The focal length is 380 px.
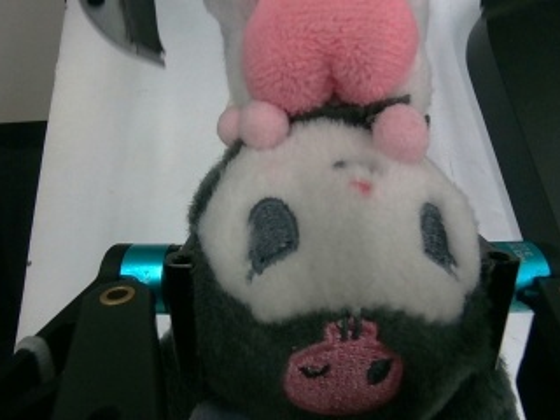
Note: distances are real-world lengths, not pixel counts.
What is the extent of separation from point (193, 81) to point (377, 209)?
0.763 ft

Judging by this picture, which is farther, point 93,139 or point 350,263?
point 93,139

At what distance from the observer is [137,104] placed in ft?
0.846

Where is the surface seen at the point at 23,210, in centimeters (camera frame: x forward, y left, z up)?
(37.2, 25.1, -0.1)

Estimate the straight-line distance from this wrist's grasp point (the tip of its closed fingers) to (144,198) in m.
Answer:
0.154

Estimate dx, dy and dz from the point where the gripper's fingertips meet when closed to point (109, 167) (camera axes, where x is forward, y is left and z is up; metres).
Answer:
(0.128, 0.117, 0.034)

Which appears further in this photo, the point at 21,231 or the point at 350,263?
the point at 21,231

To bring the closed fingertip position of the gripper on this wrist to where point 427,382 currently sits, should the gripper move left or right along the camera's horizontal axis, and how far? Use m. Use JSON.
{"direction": "right", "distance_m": 0.017}

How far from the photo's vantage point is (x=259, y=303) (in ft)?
0.219

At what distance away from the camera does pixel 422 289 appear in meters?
0.065

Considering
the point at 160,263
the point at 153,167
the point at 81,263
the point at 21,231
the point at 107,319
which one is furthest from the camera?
the point at 21,231

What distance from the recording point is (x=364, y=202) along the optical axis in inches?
2.61

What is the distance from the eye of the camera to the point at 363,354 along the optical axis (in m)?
0.064

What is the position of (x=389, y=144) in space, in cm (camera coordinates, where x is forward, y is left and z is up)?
(6.8, -2.0, 1.2)

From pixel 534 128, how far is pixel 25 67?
48.19 inches

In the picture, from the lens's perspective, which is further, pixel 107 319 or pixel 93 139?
pixel 93 139

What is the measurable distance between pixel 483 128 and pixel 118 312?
0.270 meters

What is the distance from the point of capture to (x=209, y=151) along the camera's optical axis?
0.247m

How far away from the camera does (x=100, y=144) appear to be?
9.68 inches

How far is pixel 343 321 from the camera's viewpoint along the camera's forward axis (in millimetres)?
63

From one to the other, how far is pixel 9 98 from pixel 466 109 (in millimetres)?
1150

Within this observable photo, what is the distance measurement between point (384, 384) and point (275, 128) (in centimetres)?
4.9

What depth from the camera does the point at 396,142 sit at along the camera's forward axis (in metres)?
0.068

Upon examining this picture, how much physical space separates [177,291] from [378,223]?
4.4cm

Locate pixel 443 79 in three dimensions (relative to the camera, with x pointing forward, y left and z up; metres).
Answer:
(0.275, -0.119, 0.095)

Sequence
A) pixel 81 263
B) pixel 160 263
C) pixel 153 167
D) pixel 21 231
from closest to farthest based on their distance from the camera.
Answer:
pixel 160 263
pixel 81 263
pixel 153 167
pixel 21 231

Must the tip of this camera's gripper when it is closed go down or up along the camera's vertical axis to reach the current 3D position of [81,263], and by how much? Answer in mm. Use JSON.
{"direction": "down", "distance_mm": 24}
